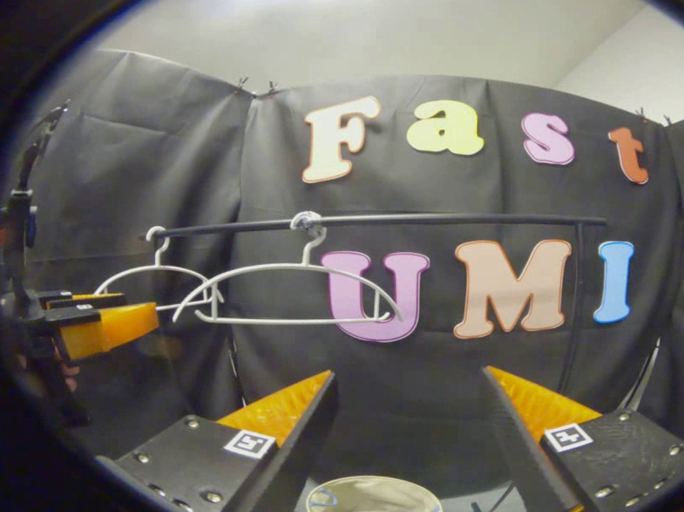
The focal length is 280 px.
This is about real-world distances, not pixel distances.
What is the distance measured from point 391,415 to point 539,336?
547mm

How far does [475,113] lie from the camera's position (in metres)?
0.71

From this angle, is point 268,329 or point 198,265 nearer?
point 198,265

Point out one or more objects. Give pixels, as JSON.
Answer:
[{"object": "hamper", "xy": [369, 489]}]

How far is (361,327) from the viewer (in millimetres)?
766

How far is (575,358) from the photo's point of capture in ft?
1.79

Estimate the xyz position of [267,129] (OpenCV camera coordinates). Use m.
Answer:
(-0.314, -0.542, 0.910)

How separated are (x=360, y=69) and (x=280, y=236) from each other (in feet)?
2.74

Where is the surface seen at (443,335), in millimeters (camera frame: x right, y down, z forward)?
(277, 256, 691)

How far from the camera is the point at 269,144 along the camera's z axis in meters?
0.89

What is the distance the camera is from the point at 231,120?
2.778ft

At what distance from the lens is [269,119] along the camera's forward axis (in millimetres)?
915

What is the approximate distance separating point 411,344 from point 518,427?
0.69 metres

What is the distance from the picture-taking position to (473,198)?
0.70 meters

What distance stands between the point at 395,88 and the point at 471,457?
1.56m

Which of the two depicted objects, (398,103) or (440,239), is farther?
(398,103)

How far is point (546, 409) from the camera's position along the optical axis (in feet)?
0.25
